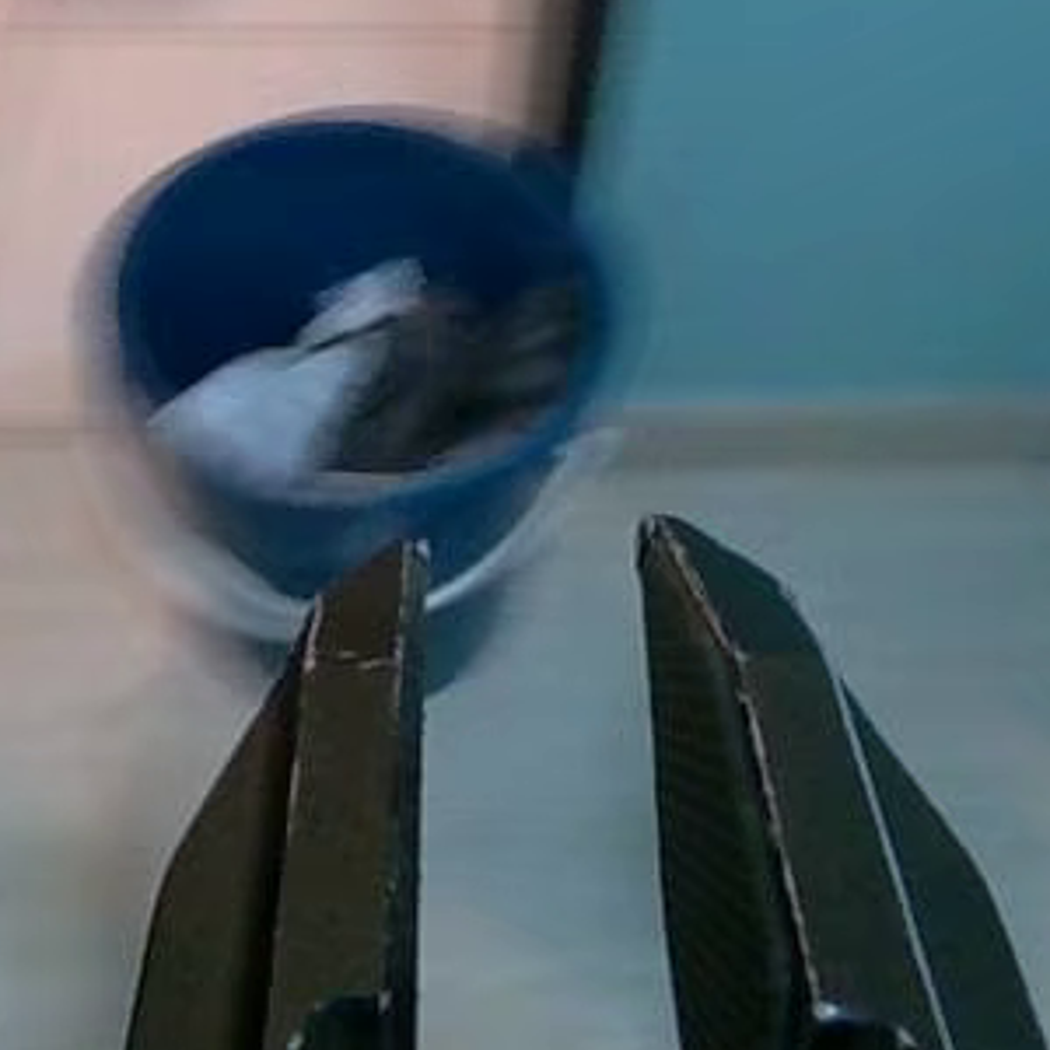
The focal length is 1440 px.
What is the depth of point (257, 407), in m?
0.844
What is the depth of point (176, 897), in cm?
7.8
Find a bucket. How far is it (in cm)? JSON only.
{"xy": [285, 208], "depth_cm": 87.5}
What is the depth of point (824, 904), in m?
0.071
